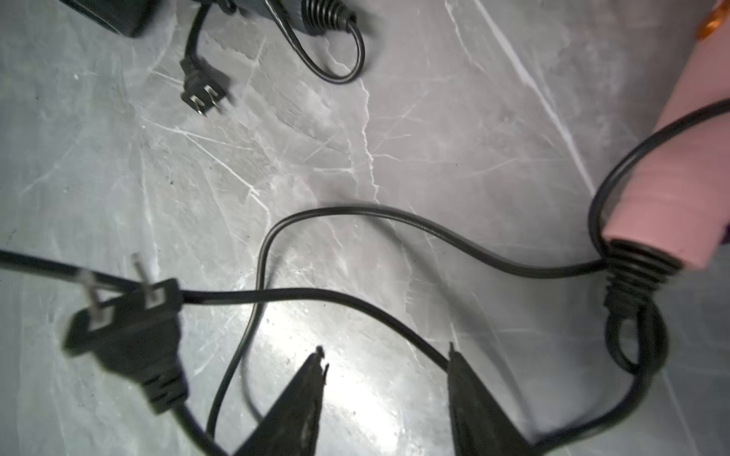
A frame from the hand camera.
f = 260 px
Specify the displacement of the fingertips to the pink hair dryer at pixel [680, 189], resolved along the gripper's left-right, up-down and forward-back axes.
Right by 122 mm; up by 52 mm; forward by 36 mm.
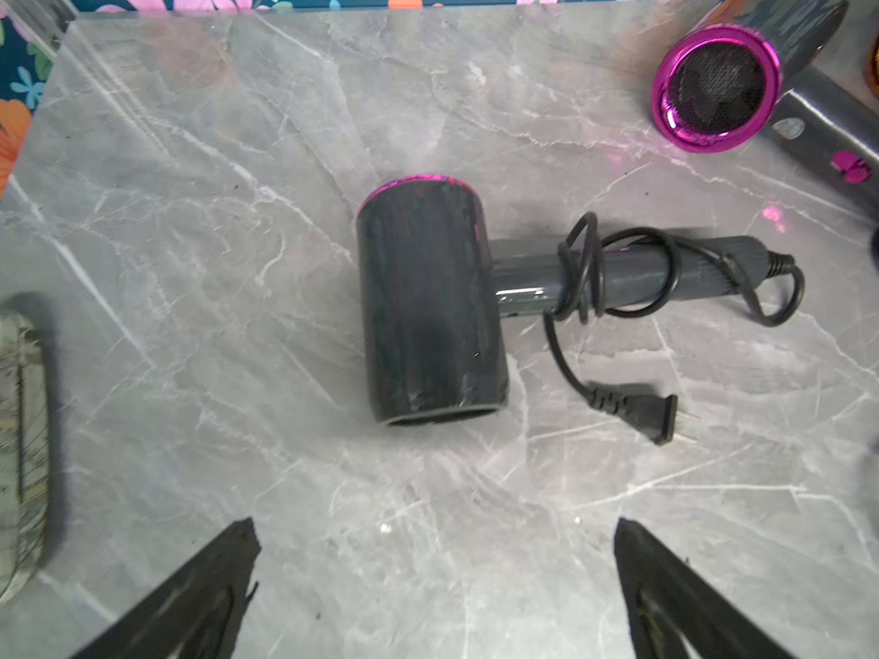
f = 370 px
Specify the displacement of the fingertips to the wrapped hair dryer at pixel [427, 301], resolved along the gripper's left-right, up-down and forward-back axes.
Left by 7 mm; up by 21 mm; forward by 100 mm.
